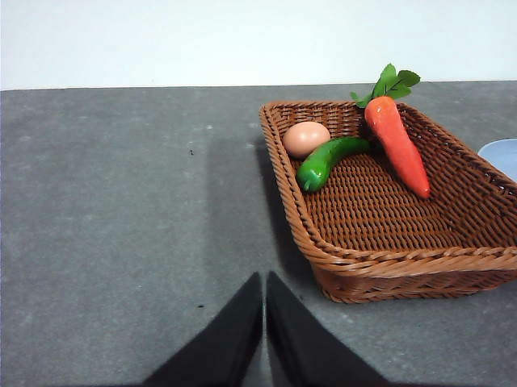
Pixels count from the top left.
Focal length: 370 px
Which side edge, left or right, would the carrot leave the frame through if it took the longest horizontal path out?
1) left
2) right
1

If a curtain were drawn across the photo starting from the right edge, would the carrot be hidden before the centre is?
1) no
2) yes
2

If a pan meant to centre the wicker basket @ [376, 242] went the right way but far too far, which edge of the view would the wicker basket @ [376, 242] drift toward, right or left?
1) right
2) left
2

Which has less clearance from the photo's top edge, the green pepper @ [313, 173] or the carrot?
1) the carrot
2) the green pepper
1

